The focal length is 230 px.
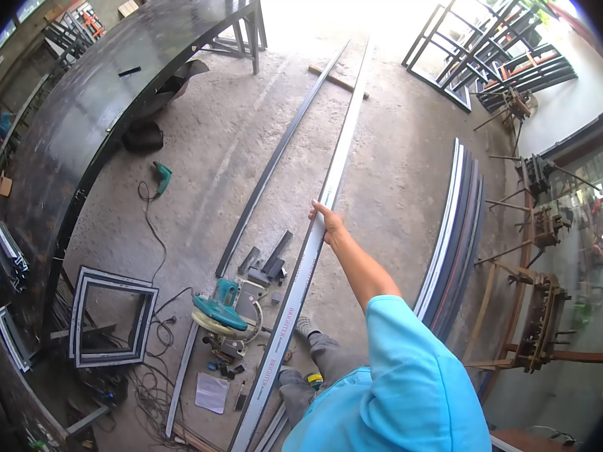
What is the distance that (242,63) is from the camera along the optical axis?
1691 mm

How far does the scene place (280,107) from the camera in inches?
63.98

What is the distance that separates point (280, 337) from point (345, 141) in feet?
2.279

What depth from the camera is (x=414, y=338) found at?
0.236m

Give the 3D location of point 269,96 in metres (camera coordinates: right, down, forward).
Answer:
(-0.256, -1.052, 1.663)

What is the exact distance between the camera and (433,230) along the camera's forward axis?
1.558 metres

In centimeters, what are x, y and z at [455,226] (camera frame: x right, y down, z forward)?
(123.9, -0.6, 156.5)

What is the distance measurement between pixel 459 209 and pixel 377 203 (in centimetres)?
80.9

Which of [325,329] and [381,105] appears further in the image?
[381,105]

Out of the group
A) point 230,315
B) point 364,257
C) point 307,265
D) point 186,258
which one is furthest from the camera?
point 186,258

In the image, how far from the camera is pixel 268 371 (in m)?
0.501

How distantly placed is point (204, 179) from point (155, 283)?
75.3 centimetres

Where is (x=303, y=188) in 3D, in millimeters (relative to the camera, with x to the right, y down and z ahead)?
(15, -247, 1514)

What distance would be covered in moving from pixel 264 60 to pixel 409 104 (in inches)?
56.62

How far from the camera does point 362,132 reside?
1628mm

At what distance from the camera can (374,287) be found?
16.80 inches

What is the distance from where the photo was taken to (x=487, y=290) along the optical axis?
1348mm

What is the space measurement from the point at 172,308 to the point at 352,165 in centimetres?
152.6

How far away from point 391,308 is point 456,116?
265.0cm

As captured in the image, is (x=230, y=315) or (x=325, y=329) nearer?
(x=230, y=315)

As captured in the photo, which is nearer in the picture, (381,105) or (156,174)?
(156,174)

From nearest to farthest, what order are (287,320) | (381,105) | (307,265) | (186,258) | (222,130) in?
(287,320) → (307,265) → (186,258) → (222,130) → (381,105)

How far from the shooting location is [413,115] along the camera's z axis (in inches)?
73.10
